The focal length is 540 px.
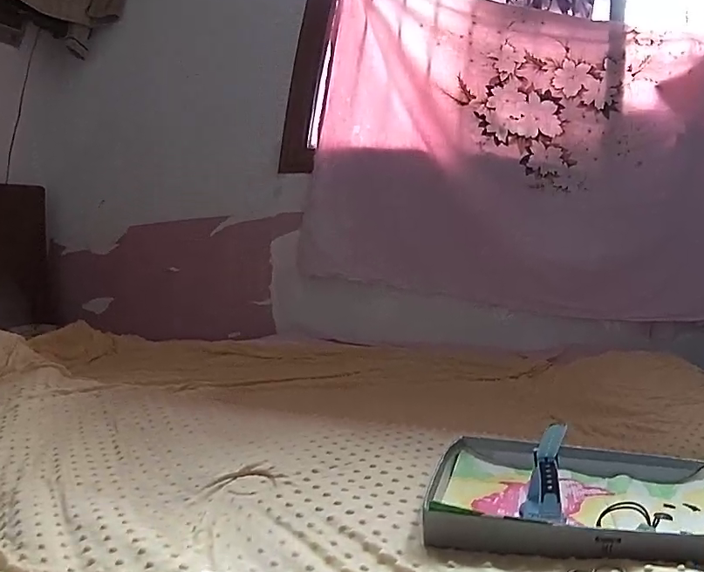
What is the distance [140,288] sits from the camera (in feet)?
5.37

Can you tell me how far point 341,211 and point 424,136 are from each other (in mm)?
302

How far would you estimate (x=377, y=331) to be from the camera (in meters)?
1.47

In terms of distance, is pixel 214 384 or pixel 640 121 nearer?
pixel 214 384

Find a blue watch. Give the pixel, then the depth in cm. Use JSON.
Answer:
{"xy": [545, 487], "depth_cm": 45.5}

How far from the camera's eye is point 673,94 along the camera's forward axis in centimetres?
128.2

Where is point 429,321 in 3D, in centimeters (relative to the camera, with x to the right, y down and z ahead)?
(20.8, 9.5, 143.7)

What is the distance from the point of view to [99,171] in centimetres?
164.9

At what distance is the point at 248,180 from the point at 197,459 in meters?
1.07

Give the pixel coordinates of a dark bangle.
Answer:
(624, 515)

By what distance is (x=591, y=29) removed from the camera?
1.34m

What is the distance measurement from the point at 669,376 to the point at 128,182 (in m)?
1.64

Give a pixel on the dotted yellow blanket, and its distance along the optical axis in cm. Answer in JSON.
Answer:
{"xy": [126, 518], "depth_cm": 43.1}

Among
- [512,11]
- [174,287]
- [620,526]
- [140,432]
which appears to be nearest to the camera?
[620,526]

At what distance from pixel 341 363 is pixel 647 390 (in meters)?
0.72

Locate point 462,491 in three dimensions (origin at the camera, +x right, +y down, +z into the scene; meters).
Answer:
(0.119, 0.224, 0.549)

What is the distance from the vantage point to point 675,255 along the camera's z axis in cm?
126.2

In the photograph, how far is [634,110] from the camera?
130.9 centimetres

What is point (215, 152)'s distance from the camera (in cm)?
156.3

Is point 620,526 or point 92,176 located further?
point 92,176
